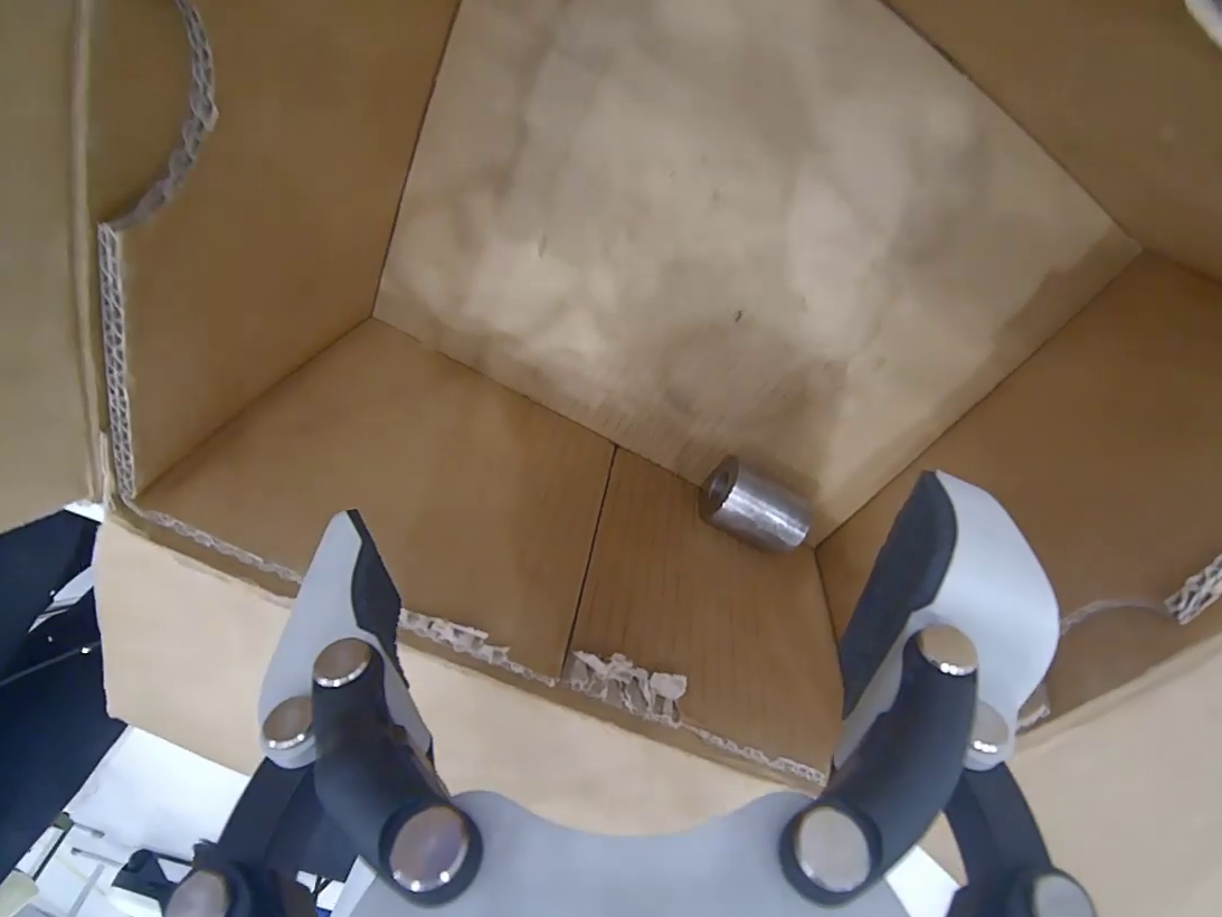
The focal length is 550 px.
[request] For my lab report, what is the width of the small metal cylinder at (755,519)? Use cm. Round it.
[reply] 4 cm
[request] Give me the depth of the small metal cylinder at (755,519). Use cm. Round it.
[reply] 28 cm
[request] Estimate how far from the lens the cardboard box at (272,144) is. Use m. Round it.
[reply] 0.14 m
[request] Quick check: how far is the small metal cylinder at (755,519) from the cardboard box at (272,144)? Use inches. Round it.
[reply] 10 in
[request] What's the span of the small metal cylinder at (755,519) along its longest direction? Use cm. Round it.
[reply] 6 cm
